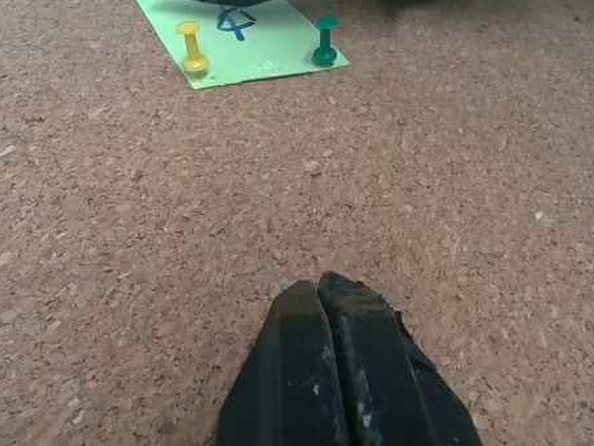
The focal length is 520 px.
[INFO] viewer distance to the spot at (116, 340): 9.6 cm
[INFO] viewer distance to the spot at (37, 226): 11.3 cm
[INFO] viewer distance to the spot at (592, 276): 11.8 cm
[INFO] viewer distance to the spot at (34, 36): 16.4 cm
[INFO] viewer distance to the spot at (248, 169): 13.1 cm
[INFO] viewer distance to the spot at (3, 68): 15.1 cm
